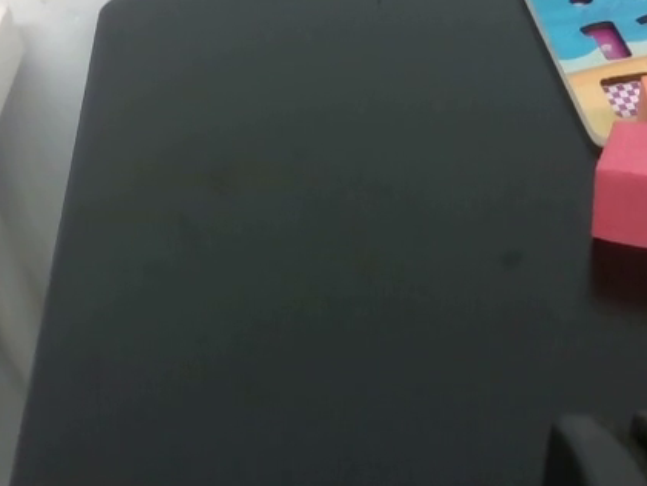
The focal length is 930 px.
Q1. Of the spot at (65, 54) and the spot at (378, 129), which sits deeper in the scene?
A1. That's the spot at (65, 54).

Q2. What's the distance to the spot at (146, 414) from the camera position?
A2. The spot at (146, 414) sits about 31.0 centimetres away.

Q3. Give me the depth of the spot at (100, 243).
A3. It's about 38.3 centimetres away.

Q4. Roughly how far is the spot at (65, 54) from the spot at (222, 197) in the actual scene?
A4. Just about 25.9 centimetres.

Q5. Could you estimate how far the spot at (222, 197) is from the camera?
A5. Approximately 39.7 centimetres.

